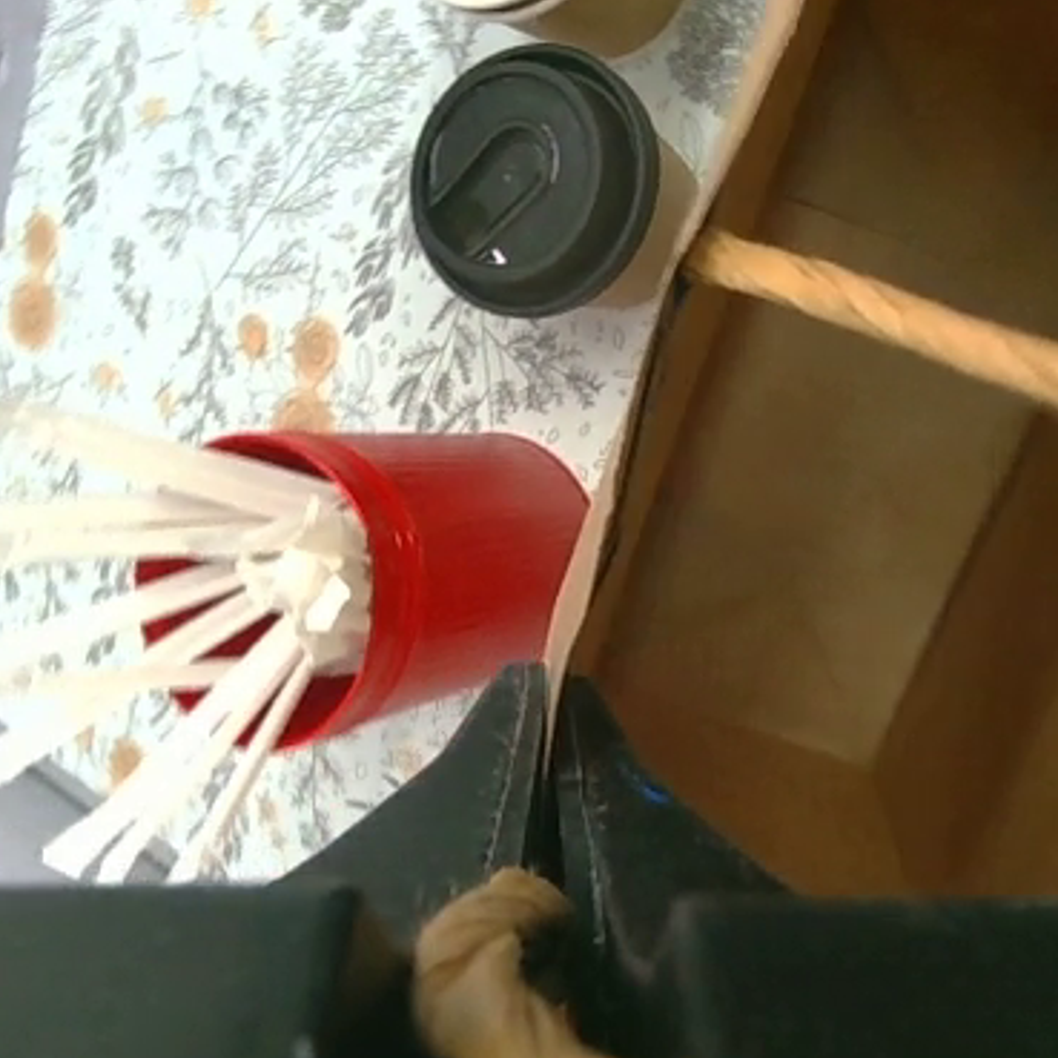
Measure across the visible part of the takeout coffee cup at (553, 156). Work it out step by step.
Physical size: about 8.4 cm
Edge pixels: (553, 47), (553, 313)
Size in pixels = 313 - 47 = 266 px
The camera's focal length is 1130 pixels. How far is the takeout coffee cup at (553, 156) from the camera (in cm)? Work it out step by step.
Depth = focal length * physical size / size in pixels = 1130 * 8.4 / 266 = 35.7 cm
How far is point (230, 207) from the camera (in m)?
0.551
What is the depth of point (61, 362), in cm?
61.7
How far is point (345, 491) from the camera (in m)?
0.342
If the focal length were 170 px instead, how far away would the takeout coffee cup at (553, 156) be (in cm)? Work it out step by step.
Depth = focal length * physical size / size in pixels = 170 * 8.4 / 266 = 5.4 cm
